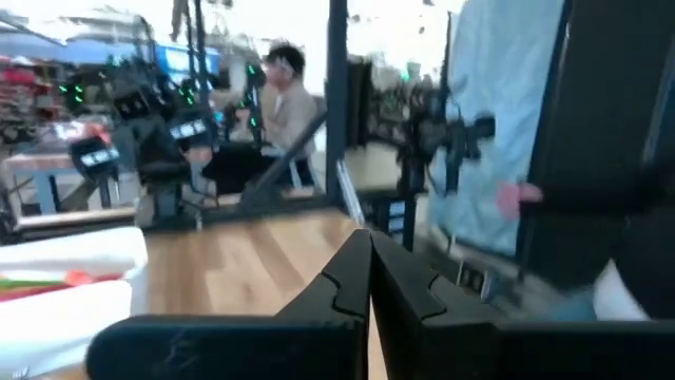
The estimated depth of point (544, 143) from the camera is 206.7cm.
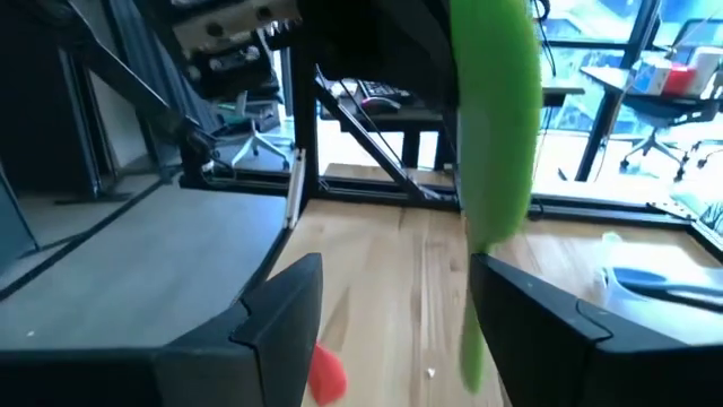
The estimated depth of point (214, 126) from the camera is 298.3cm.
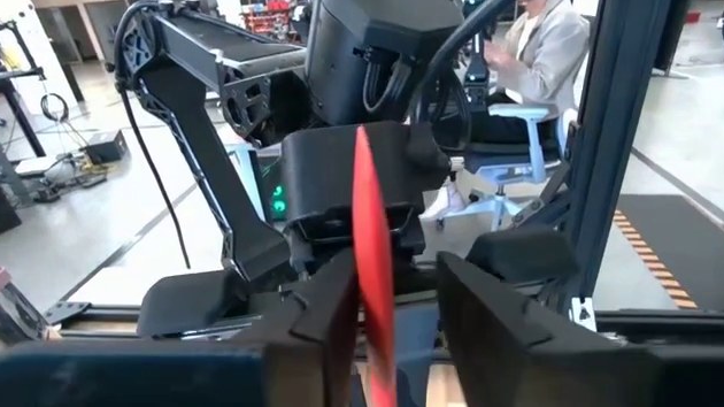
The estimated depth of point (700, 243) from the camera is 190.5cm.
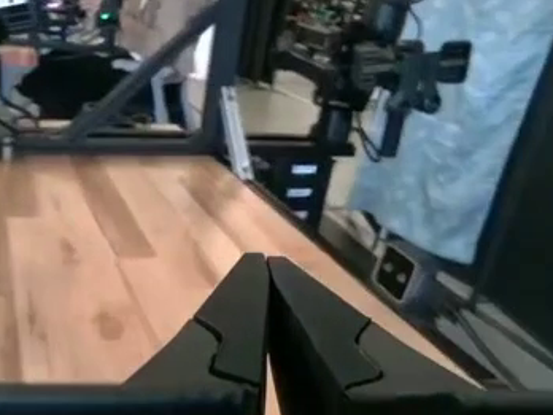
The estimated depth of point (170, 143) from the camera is 76.9cm.
